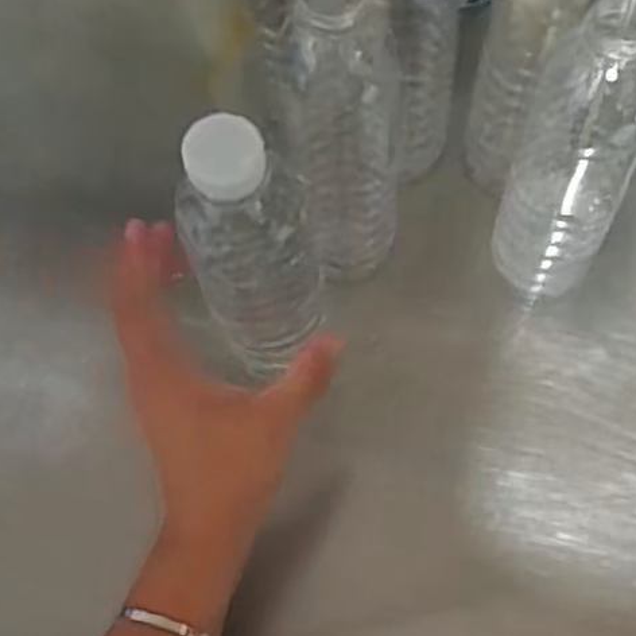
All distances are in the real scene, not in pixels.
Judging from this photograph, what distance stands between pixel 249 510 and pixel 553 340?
226mm

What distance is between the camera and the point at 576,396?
1.737ft

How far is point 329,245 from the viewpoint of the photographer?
56.2 centimetres

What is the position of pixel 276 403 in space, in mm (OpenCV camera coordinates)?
(-19, 41, 420)

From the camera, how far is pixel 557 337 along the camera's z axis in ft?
1.769

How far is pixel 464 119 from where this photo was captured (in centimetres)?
56.5

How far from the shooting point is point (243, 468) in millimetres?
415

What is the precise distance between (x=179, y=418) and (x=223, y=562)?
0.238 feet

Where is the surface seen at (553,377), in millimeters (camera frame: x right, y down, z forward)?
(143, 36, 534)

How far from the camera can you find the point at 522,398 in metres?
0.542

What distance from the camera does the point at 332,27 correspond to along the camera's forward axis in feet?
1.314

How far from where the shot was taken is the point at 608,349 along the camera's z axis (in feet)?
1.735

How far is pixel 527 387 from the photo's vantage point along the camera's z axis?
1.777 feet

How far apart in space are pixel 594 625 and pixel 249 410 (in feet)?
0.743

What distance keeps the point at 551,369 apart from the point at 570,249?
0.248 ft

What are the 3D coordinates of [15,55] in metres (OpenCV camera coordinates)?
(-0.195, -0.167, 0.634)

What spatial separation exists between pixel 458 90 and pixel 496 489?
0.238m

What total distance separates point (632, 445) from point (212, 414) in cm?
26.2
